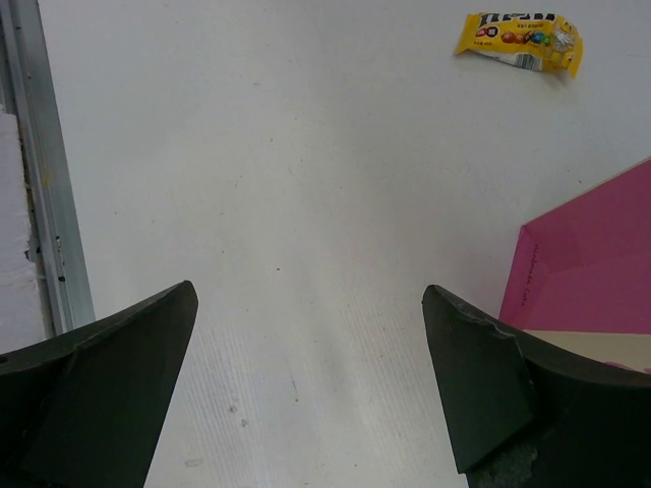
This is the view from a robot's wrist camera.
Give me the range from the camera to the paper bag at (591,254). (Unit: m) 0.265 metres
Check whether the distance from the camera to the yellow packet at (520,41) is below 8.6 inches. no
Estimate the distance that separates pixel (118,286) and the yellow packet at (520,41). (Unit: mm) 462 millimetres
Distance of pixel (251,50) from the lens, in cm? 42.4 centimetres
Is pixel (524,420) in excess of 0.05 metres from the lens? yes
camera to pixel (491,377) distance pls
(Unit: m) 0.093 metres
